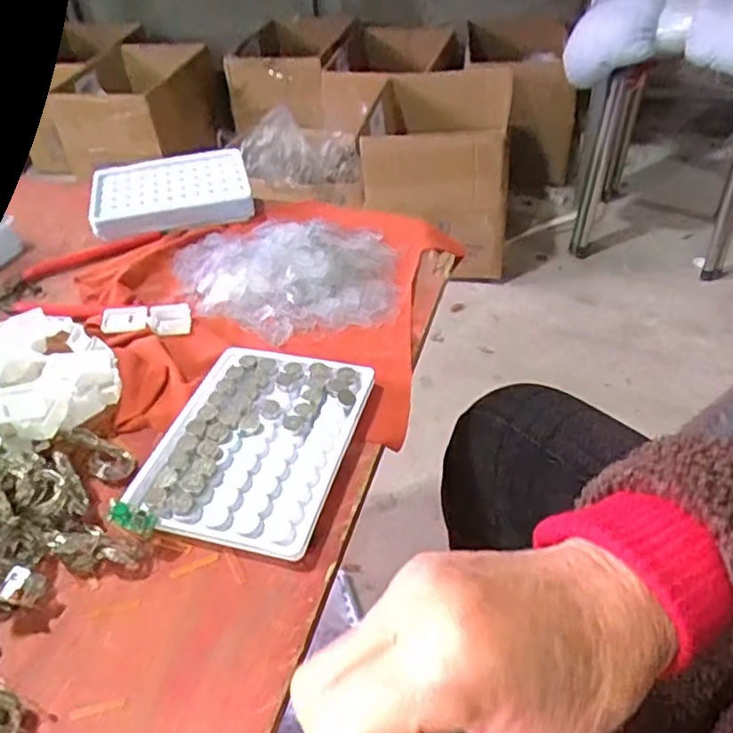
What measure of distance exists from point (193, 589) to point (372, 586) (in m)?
0.628

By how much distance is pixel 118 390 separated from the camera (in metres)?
0.387

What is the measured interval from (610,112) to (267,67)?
3.145ft

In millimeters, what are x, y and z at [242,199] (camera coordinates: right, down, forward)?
(-105, -141, 554)

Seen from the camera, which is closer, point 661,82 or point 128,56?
point 661,82

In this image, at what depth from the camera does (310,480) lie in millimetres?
330

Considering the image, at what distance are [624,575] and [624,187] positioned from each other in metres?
1.480

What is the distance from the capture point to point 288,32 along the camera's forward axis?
2235 millimetres

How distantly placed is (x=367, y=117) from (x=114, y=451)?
1.289 m

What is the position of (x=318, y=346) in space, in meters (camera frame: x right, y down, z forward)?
(-0.031, -0.013, 0.426)

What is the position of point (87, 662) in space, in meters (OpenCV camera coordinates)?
(-0.116, 0.123, 0.271)

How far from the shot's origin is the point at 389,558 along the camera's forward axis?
915 millimetres

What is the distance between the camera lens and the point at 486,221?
1.303 metres

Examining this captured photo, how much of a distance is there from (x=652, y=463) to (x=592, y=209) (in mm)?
1331

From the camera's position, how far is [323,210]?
1.840ft

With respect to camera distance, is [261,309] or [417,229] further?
[417,229]

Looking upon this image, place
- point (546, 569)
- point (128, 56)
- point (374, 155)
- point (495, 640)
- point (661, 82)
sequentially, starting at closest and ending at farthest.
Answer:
point (495, 640) < point (546, 569) < point (374, 155) < point (661, 82) < point (128, 56)

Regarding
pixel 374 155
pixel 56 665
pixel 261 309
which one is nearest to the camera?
pixel 56 665

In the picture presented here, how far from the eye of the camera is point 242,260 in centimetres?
49.1

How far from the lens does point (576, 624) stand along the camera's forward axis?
0.667ft

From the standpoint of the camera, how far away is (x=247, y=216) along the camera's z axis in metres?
0.565

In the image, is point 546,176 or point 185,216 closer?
point 185,216

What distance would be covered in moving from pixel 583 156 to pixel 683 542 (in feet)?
5.220
